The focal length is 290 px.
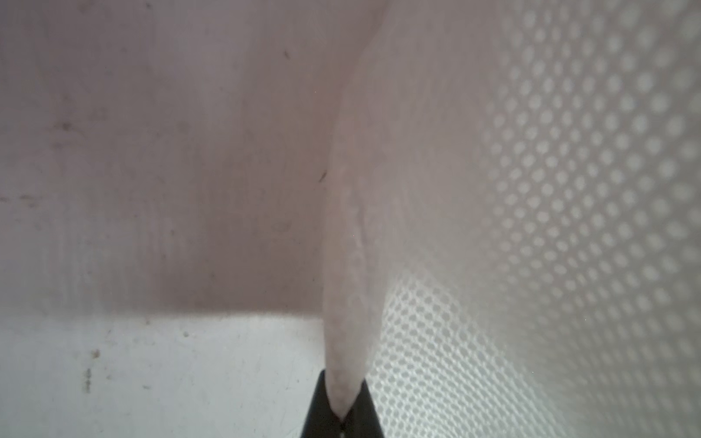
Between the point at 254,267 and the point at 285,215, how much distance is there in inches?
0.77

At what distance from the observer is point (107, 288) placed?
7.9cm

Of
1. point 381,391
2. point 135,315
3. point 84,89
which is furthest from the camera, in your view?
point 381,391

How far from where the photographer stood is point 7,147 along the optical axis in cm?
6.1

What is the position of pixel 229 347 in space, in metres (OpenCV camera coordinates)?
(-0.043, 0.042, 0.100)

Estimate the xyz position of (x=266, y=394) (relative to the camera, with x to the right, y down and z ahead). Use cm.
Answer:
(-3.4, 6.6, 11.5)

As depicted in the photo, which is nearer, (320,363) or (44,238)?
(44,238)

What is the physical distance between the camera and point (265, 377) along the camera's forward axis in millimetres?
111

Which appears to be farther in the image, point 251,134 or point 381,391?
point 381,391

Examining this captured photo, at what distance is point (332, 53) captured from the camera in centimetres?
7.4

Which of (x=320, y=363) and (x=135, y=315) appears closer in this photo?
(x=135, y=315)

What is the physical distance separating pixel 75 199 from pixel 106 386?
0.199 ft

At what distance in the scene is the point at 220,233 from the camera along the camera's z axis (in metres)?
0.083

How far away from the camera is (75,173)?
67mm

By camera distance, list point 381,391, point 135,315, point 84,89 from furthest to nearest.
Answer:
point 381,391 > point 135,315 > point 84,89

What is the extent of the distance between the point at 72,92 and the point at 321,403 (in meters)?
0.090

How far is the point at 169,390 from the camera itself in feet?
0.324

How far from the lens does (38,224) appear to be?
0.068 m

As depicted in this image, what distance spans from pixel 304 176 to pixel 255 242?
24 millimetres

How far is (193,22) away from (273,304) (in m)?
0.077

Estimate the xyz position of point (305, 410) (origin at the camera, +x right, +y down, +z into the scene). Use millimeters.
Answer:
(-20, 79, 126)

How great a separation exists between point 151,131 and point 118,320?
54 millimetres

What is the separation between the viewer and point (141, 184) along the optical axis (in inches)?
2.83
